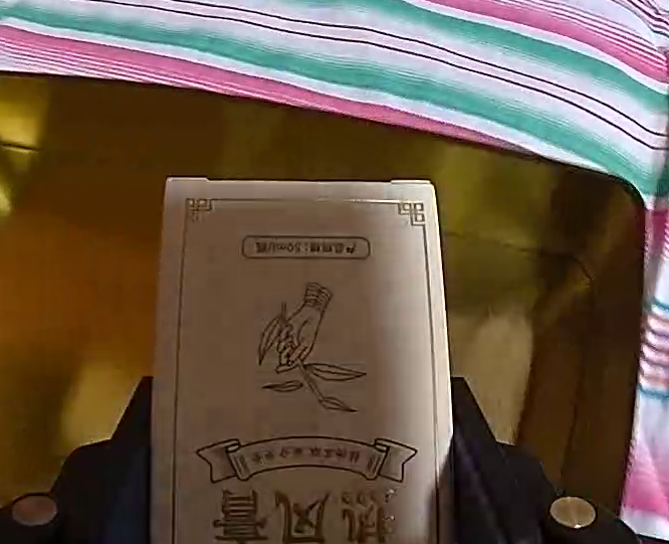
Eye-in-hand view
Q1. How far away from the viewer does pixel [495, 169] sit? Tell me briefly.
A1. The depth is 16.5 centimetres.

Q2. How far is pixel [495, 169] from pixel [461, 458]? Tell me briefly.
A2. roughly 9.2 centimetres

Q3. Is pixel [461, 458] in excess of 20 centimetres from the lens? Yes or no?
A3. no

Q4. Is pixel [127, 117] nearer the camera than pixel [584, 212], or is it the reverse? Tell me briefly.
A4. It's pixel [584, 212].

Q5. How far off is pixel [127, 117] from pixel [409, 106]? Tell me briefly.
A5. ~10.7 centimetres

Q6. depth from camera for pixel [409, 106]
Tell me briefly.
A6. Depth: 23.3 centimetres.

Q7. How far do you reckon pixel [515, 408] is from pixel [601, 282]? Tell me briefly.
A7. It's about 4.5 centimetres.

